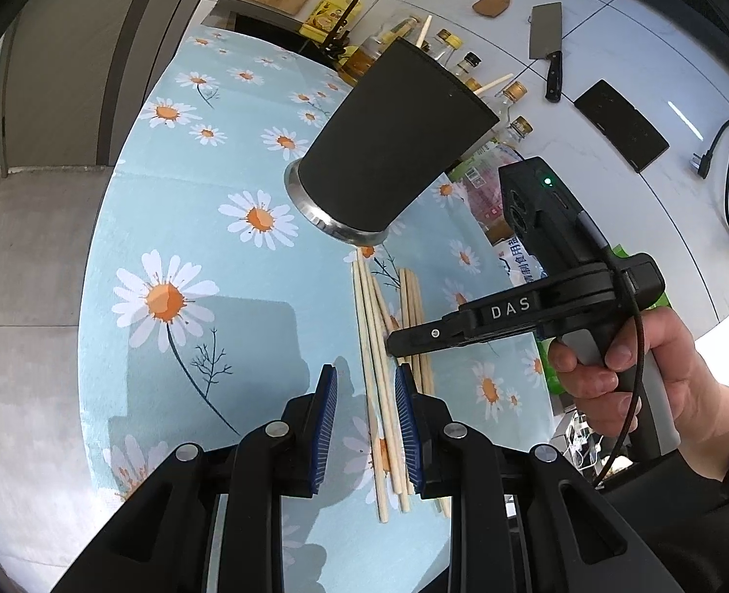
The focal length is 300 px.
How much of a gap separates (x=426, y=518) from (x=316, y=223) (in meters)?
0.240

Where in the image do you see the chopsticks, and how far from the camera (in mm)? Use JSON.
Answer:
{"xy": [381, 357], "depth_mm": 210}

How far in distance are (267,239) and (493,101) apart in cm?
49.5

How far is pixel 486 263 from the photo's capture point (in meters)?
0.408

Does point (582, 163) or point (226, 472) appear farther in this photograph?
point (582, 163)

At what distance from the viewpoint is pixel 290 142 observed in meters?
0.292

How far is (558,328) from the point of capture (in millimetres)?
147

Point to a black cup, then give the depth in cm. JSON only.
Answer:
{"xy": [396, 153], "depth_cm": 19.8}

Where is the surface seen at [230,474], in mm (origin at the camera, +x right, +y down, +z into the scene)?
(-36, 47, 63)

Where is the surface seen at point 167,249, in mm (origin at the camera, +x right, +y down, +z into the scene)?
(-117, -28, 150)

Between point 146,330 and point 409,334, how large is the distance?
0.527ft

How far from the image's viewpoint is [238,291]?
0.556 feet

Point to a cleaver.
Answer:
[546,37]

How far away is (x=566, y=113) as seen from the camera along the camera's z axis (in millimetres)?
366

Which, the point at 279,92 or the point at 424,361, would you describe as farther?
the point at 279,92

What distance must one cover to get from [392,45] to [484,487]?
0.251 meters

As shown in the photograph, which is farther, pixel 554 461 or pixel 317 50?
pixel 317 50

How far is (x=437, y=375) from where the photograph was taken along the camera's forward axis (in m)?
0.237

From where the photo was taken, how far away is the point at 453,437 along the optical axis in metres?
0.074

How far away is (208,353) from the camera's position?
139 mm
